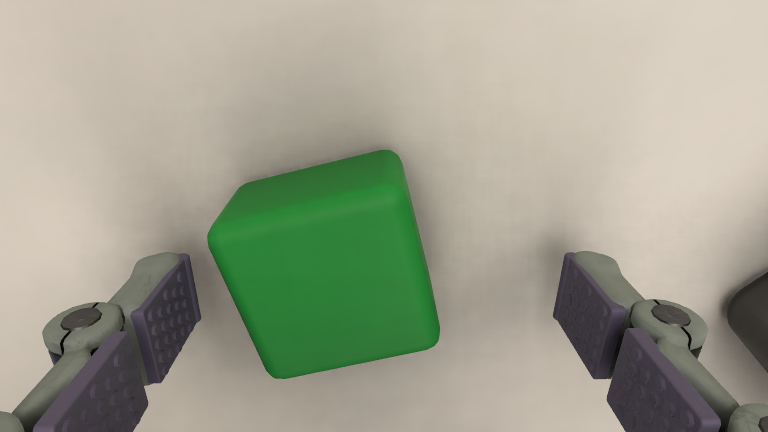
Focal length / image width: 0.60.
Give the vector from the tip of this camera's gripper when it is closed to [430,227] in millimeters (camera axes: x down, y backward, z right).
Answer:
(-16, -9, 16)

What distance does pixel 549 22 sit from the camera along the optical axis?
123mm

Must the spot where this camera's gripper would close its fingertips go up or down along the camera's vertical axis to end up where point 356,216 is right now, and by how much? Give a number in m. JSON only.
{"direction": "up", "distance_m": 0.020}

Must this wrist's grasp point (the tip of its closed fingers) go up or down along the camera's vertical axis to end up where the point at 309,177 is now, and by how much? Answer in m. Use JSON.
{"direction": "up", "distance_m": 0.030}

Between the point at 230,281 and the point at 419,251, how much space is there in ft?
0.15

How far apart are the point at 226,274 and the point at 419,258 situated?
47 mm

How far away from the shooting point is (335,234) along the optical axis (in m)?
0.11

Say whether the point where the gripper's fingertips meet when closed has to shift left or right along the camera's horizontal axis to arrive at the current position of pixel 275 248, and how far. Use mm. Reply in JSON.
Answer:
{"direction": "left", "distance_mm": 24}

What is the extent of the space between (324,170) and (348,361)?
52 millimetres

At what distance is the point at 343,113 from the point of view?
0.13m

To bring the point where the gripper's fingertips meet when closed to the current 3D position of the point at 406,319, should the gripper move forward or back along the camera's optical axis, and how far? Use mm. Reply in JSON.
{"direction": "back", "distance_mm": 19}

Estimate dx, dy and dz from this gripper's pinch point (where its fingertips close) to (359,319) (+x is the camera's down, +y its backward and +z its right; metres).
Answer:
(0.006, 0.019, -0.005)

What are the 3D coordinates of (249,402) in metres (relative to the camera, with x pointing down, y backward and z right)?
(0.071, -0.178, -0.051)

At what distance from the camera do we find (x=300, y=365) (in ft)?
0.41

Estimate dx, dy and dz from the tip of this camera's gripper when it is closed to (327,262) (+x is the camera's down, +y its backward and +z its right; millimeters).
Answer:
(-9, 27, -12)

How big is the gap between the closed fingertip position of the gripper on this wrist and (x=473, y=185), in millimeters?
41

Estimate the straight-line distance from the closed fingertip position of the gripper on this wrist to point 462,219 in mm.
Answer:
33

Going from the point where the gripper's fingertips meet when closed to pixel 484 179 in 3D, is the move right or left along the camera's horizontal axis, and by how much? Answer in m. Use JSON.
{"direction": "right", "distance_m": 0.032}

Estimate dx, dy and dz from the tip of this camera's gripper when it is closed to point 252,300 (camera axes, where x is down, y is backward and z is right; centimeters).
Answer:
(0.1, 2.2, -3.1)

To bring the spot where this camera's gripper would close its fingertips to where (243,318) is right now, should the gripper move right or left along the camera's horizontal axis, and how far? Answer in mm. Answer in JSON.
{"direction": "left", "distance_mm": 35}
